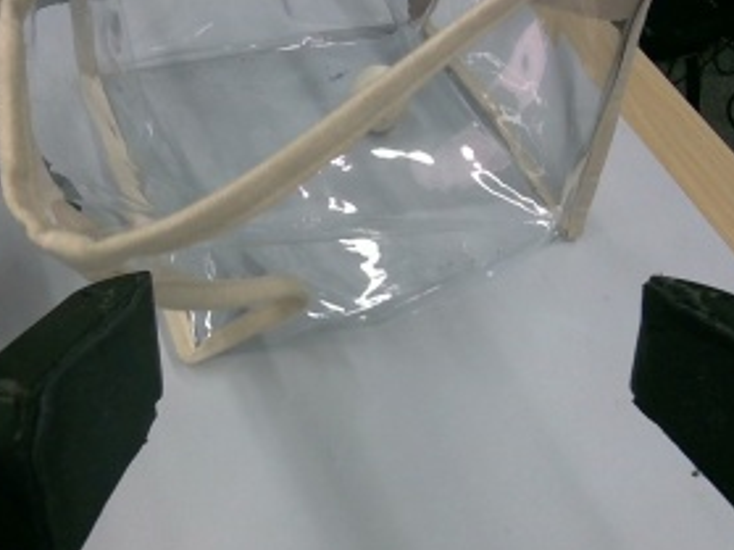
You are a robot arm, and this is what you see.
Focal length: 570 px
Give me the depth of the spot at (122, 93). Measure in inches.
13.5 in
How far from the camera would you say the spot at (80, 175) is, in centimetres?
31.6 cm
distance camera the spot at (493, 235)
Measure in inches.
13.8 in
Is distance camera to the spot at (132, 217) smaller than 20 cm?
no
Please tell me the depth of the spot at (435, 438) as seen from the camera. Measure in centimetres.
28.6 cm
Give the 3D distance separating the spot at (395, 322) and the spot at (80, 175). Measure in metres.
0.196 m
